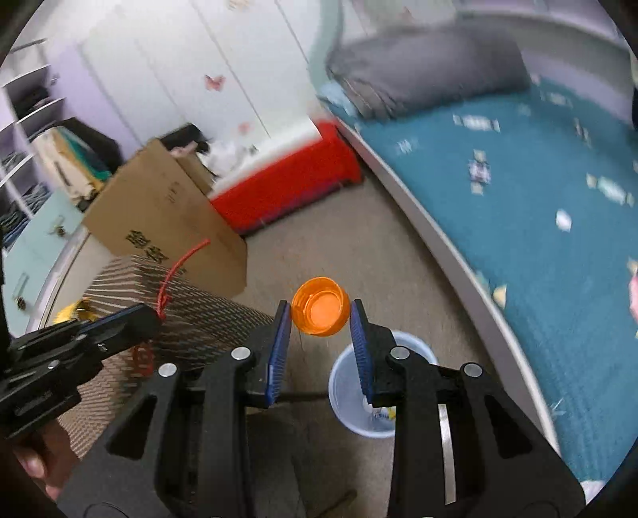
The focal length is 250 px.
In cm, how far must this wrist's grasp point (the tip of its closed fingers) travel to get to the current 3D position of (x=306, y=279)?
97.0

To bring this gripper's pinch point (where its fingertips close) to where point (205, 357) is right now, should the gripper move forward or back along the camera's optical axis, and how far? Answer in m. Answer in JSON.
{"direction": "forward", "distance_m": 0.124}

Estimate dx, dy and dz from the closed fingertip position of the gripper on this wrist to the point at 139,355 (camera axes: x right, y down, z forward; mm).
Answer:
(-168, 66, 34)

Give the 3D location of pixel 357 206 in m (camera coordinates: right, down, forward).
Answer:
(0.191, -0.201, 1.262)

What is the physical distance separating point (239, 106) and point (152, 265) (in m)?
1.278

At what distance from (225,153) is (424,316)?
1252 mm

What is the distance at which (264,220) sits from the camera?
1387mm

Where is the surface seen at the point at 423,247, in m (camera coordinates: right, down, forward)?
(0.417, 0.009, 0.936)

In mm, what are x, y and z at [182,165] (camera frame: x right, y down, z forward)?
(-706, -409, 1068)

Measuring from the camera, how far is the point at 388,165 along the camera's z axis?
2.287 feet

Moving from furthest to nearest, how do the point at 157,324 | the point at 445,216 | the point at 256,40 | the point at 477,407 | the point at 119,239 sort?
1. the point at 256,40
2. the point at 119,239
3. the point at 445,216
4. the point at 157,324
5. the point at 477,407

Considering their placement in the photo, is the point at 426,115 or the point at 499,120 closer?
the point at 499,120

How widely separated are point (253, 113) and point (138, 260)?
128.2 cm

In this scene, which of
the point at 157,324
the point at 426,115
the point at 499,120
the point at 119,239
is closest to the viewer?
the point at 157,324

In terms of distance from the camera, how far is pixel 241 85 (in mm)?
1142

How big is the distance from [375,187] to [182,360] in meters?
1.254

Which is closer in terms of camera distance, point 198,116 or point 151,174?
point 151,174

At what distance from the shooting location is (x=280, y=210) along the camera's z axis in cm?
136.4

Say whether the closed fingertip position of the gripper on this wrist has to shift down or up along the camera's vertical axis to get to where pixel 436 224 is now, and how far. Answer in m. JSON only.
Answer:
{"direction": "up", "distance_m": 0.081}

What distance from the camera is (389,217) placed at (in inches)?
44.14

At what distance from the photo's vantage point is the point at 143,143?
1.185 meters

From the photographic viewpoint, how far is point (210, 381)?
0.061 metres

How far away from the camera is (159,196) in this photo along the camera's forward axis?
0.812m

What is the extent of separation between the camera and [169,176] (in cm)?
91.4

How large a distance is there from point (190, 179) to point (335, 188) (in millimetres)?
826

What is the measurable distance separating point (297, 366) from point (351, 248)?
56.2 centimetres
